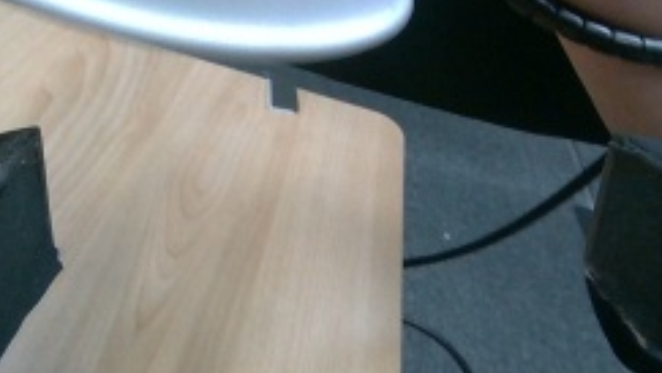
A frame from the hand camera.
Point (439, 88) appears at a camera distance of 59.9 in.
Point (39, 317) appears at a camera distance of 10.4 in.
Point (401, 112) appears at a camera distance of 66.2 in.
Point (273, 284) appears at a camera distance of 12.6 in.
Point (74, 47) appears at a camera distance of 16.7 in.
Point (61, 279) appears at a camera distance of 11.1 in.
